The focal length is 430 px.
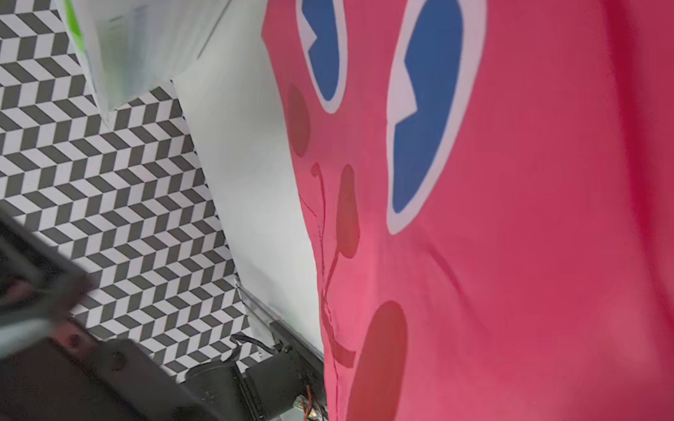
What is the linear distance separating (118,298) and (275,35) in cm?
57.8

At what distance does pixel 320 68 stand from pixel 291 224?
149 mm

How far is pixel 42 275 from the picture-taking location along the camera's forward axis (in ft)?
0.374

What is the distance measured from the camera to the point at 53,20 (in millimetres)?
582

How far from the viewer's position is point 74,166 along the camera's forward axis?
613mm

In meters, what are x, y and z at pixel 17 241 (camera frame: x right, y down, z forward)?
(-0.096, 0.009, 0.124)

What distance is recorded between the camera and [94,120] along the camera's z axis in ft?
2.024

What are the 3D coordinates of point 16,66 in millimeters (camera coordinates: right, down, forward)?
(-418, -172, 571)

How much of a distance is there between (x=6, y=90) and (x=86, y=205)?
0.535 feet

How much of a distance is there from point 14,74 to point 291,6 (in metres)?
0.541

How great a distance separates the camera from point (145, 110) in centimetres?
64.3

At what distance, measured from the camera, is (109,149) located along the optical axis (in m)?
0.631

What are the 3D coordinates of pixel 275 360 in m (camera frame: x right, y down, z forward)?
(-0.064, 0.149, 0.434)

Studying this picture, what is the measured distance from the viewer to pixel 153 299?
0.691 metres

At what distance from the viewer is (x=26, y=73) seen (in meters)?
0.576

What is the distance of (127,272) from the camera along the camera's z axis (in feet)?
2.183
